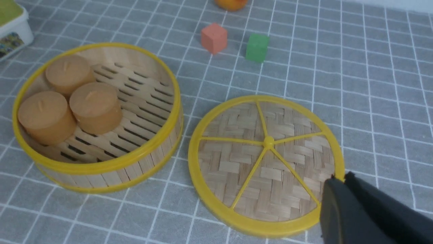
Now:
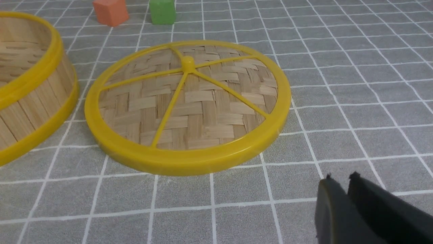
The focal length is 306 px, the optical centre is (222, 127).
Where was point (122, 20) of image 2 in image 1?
[220, 48]
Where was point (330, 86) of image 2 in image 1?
[378, 178]
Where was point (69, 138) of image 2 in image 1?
[174, 174]
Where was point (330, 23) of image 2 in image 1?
[403, 98]
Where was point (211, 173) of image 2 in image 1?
[267, 239]
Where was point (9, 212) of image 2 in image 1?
[136, 229]
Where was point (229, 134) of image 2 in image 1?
[287, 214]
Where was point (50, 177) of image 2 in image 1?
[161, 207]
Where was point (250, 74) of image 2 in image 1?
[315, 157]
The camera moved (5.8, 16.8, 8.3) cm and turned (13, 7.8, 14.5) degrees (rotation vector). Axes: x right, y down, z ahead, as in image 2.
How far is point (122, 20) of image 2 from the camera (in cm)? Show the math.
Match in image 1: (220, 48)
Lens distortion: small
Corrected for the turn = (220, 48) rotated by (-13, -7.8, -14.5) degrees = (168, 126)
Shift in y = 126 − 20 = 106 px
Pixels from centre = 126 − 127 = -1 px
Depth = (focal length × move down − pixels from centre × move ahead) ÷ shift = (306 × 16.8 − (-1) × 8.3) ÷ 106 = (5140.8 − (-8.3)) ÷ 106 = 5149.1 ÷ 106 = 48.6 cm
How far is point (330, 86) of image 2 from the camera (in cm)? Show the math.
Match in image 1: (378, 178)
Lens distortion: small
Corrected for the turn = (378, 178) rotated by (-13, -7.8, -14.5) degrees = (351, 211)
Shift in y = 211 − 86 = 125 px
Pixels from centre = 211 − 127 = 84 px
Depth = (focal length × move down − pixels from centre × move ahead) ÷ shift = (306 × 16.8 − 84 × 8.3) ÷ 125 = (5140.8 − 697.2) ÷ 125 = 4443.6 ÷ 125 = 35.5 cm
